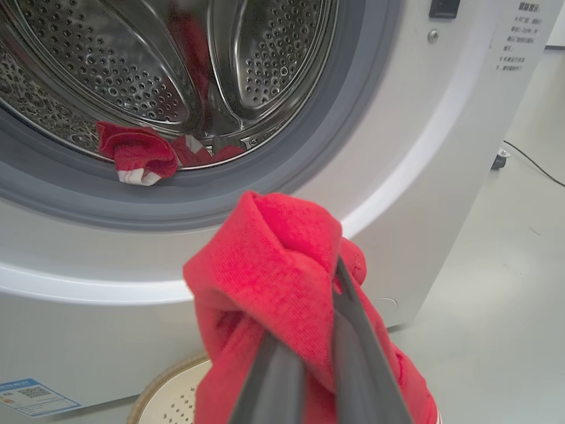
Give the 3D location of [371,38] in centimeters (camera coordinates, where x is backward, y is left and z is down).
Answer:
(-18.6, -5.9, -11.4)

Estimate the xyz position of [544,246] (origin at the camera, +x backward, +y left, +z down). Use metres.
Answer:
(-0.608, -0.631, 0.082)

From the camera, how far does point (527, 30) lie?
0.601 feet

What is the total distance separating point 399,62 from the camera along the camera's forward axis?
20.1cm

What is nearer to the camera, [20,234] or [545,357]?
[20,234]

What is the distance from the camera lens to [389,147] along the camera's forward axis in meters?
0.24

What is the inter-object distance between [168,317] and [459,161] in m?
0.32

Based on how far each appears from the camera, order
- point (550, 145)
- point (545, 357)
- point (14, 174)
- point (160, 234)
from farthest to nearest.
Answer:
point (550, 145) → point (545, 357) → point (160, 234) → point (14, 174)

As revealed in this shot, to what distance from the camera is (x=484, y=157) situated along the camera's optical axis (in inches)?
9.86

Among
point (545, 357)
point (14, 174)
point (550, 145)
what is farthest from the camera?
point (550, 145)

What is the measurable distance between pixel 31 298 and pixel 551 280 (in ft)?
2.73

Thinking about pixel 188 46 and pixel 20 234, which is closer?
pixel 20 234

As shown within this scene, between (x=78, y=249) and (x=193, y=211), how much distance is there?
0.10 meters

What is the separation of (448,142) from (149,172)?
257mm

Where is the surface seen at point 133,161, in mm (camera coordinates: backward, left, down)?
(-259, 126, -43)

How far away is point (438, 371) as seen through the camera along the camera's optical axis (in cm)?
41.1

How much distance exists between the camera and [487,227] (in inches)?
26.31

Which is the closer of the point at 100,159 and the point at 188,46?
the point at 100,159

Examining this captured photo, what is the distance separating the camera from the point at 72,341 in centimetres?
28.7

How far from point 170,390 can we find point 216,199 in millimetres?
219

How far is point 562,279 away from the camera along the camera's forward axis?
0.53 m

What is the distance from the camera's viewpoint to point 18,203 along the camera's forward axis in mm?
213

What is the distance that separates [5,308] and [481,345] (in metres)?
0.61
